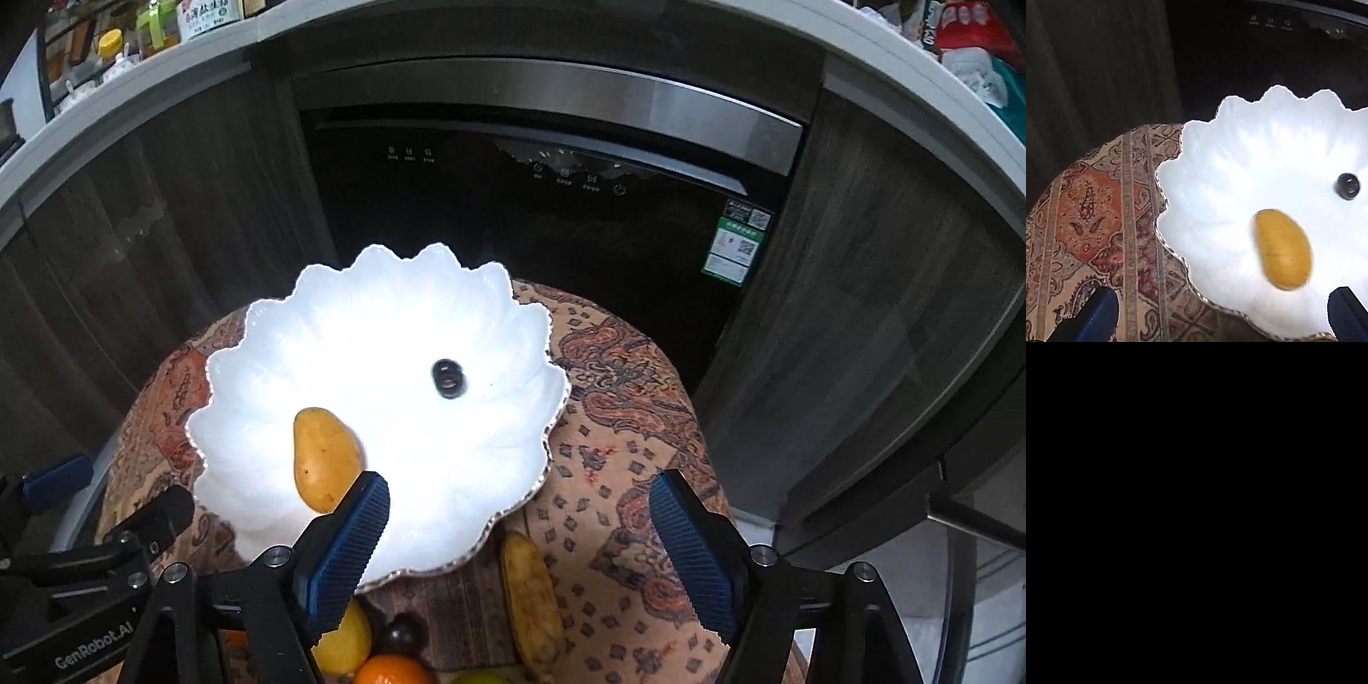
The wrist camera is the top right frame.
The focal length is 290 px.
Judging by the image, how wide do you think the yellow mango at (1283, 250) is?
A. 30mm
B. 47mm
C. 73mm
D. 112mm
B. 47mm

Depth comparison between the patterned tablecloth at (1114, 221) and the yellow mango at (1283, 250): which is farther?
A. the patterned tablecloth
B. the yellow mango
A. the patterned tablecloth

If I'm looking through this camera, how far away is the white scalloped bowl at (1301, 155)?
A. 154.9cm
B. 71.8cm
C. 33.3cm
C. 33.3cm

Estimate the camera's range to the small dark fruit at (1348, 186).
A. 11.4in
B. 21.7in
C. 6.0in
A. 11.4in

